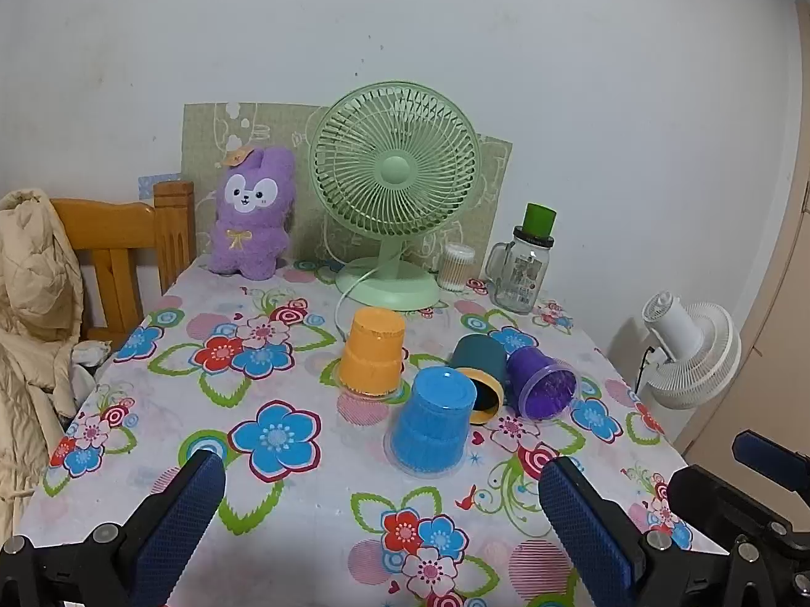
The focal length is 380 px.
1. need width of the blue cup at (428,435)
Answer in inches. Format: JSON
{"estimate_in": 2.3}
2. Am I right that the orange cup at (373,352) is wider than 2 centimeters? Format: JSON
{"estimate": true}
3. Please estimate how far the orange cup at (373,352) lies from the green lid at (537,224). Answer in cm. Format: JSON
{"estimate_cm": 38.9}
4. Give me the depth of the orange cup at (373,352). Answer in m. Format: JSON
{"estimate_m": 0.368}
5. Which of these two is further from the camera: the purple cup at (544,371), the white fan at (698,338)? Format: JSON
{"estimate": "white fan"}
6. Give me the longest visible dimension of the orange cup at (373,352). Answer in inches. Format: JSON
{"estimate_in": 3.5}
